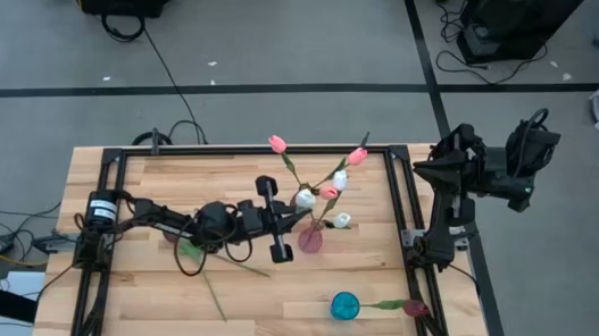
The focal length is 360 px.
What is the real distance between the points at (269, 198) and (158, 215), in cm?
23.5
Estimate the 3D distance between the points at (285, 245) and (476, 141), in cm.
50.7
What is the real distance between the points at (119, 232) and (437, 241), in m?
0.747
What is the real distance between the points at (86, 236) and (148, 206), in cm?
18.9
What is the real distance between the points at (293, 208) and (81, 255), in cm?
53.8
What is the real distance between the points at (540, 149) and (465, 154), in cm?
11.2
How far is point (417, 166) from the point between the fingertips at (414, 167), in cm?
0.9
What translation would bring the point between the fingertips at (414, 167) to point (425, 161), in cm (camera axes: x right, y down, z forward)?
1.8, -1.0, -0.5
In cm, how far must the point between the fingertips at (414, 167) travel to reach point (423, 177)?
2.5
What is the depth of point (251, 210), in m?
0.715
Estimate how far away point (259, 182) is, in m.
0.764
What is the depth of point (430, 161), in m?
0.653
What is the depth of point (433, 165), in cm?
65.5
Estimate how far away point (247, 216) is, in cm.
71.4
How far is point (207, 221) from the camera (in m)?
0.736
